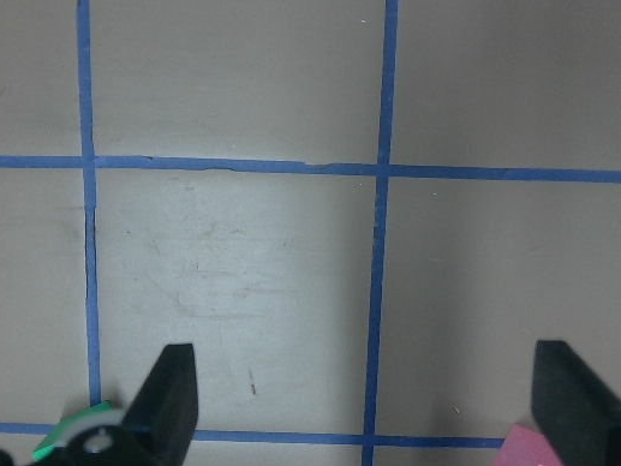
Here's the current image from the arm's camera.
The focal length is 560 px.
**Where along the depth axis is point (515, 418), counting from the camera? (Unit: inches) Round it. Answer in JSON.**
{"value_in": 19}

**Which is nearer in depth, point (333, 398) or point (572, 366)? Answer in JSON.**
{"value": "point (572, 366)"}

**So how far away from us is point (148, 125) in this picture? (Unit: inches) Round it. Answer in JSON.**
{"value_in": 18}

**How far away does point (529, 186) sit from the point where this was shot? (Unit: inches) Round it. Answer in JSON.**
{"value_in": 18}

